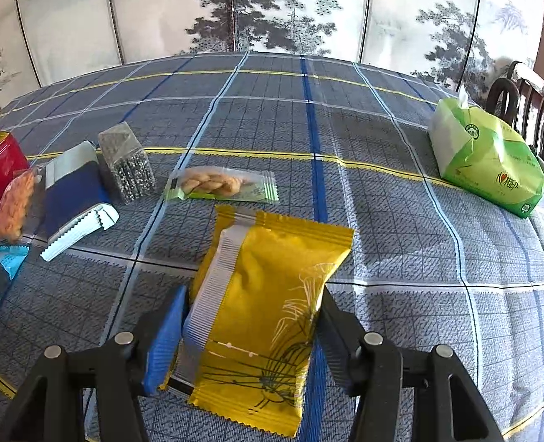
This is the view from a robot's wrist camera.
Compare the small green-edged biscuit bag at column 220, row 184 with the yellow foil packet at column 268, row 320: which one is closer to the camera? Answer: The yellow foil packet.
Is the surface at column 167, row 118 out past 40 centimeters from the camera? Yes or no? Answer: No.
